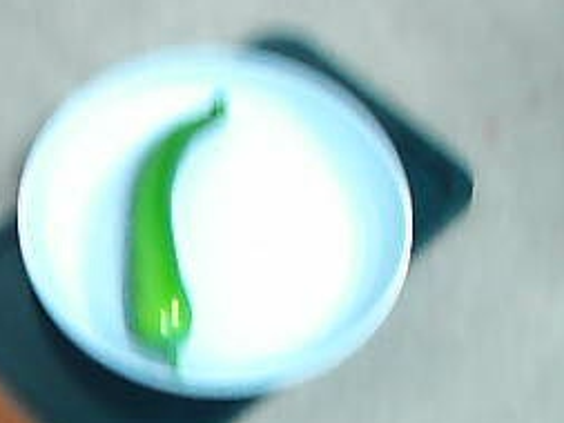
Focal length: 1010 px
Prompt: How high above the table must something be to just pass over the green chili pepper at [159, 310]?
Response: It reaches 2.5 cm.

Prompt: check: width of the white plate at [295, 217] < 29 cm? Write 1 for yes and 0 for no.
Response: 1

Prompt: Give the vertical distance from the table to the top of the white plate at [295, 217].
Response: Its top is 1.6 cm up.

